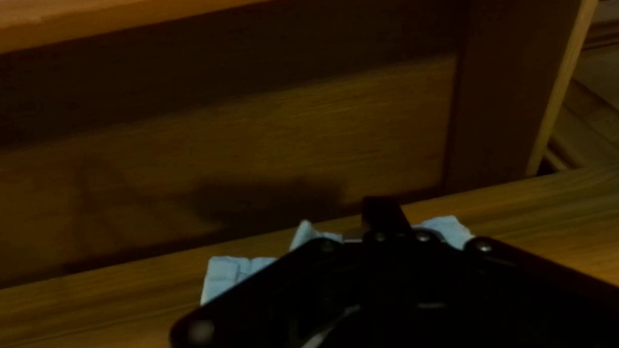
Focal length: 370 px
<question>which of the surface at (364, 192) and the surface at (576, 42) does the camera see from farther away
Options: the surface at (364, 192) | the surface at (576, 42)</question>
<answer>the surface at (364, 192)</answer>
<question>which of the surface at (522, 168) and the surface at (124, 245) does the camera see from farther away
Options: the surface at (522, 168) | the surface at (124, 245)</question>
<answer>the surface at (124, 245)</answer>
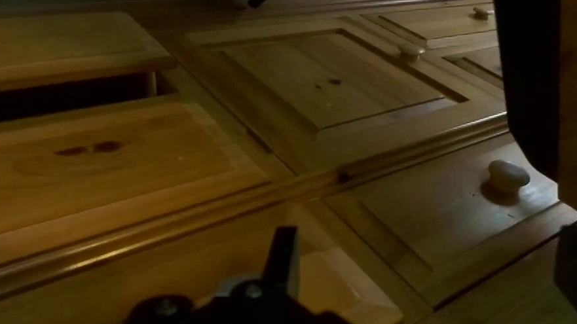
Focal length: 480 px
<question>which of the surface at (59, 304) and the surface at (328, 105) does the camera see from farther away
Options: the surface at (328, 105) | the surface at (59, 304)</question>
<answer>the surface at (328, 105)</answer>
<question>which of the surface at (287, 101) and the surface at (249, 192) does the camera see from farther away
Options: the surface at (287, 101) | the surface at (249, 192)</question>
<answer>the surface at (287, 101)</answer>
